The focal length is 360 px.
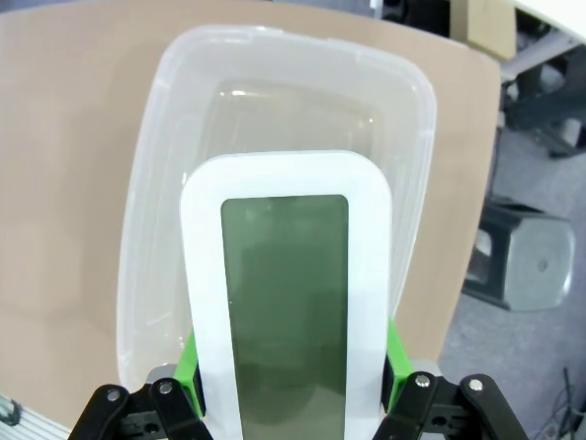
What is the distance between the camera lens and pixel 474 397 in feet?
0.294

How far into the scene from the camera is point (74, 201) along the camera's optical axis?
1.185 feet

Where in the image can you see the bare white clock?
(293, 304)

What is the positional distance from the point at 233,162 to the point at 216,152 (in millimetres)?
260

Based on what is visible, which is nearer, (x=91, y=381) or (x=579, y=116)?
(x=91, y=381)

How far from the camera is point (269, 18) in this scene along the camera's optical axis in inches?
13.07

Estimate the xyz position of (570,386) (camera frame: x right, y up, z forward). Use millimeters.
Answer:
(1441, -836, 1313)

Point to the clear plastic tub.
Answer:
(158,224)

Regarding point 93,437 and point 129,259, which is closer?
point 93,437

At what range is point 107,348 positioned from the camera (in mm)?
379

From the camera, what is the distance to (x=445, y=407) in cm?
9.2

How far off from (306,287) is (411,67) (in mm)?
201

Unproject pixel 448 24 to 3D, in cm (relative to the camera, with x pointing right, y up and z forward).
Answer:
(55.4, 70.2, 107.5)

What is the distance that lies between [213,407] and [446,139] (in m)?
0.326

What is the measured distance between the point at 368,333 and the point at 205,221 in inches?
2.39

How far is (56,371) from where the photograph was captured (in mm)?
389

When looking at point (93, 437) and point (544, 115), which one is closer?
point (93, 437)

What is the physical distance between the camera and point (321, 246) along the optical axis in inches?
4.11

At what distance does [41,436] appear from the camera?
0.566 metres
